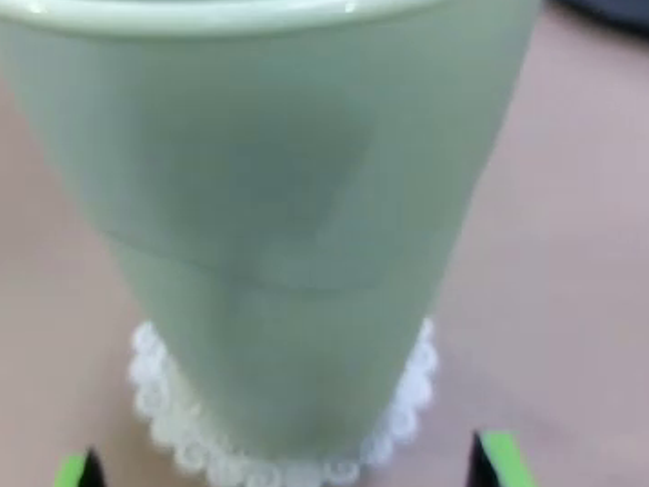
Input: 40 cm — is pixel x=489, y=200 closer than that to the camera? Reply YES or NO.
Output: YES.
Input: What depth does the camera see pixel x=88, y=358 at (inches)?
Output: Looks like 8.3 in.
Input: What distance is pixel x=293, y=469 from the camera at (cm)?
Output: Depth: 18.8 cm.
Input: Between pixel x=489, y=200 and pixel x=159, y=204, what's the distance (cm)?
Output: Straight line: 19.0 cm.
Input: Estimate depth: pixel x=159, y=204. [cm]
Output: The depth is 8.4 cm.
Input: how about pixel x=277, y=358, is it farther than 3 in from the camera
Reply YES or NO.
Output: YES.
